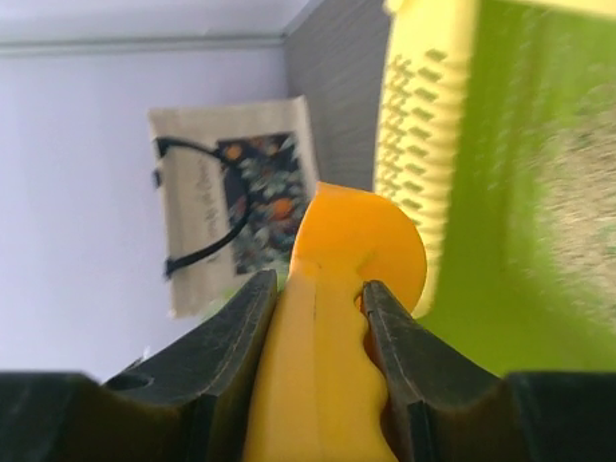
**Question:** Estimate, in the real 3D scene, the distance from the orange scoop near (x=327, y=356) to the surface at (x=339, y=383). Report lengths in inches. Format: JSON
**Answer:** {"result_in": 0.4}

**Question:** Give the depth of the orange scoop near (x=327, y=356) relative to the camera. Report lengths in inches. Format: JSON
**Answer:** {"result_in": 3.9}

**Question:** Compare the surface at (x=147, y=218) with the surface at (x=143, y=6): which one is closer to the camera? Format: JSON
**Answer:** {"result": "surface at (x=143, y=6)"}

